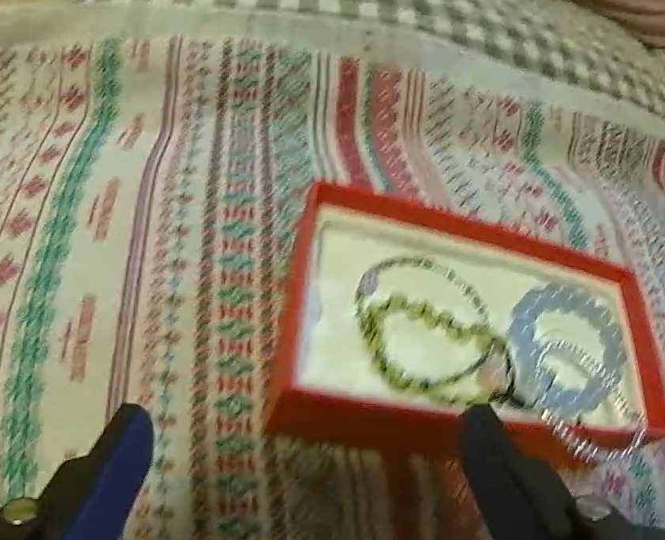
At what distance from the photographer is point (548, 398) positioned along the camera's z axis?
0.184 meters

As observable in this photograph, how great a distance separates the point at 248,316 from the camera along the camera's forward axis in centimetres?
21.4

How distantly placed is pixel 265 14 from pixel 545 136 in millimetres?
227

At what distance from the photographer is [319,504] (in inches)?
6.82

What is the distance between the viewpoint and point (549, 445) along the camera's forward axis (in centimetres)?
17.3

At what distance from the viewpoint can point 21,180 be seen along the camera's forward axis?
0.227 metres

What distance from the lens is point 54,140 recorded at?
251 mm

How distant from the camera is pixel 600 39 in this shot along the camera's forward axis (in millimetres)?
441

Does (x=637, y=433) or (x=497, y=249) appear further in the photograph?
(x=497, y=249)

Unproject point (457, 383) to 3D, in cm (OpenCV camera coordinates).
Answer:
(4.8, 4.3, 18.0)

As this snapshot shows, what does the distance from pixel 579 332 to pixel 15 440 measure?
252 millimetres

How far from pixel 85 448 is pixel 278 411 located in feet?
0.262

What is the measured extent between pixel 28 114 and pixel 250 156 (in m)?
0.156

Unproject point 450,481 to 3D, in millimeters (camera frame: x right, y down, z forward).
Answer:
(52, 90, 191)

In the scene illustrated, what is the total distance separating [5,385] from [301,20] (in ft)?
0.924

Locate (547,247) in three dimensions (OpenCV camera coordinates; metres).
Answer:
(0.102, -0.011, 0.215)

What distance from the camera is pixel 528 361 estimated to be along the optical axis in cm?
19.2

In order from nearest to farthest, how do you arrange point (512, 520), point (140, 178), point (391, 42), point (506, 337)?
point (512, 520), point (506, 337), point (140, 178), point (391, 42)

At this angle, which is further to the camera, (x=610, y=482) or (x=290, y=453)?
(x=610, y=482)

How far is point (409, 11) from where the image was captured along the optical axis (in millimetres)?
338

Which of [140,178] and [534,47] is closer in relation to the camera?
[140,178]

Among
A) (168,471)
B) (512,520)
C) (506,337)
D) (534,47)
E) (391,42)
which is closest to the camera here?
(512,520)

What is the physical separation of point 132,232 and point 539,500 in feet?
0.664
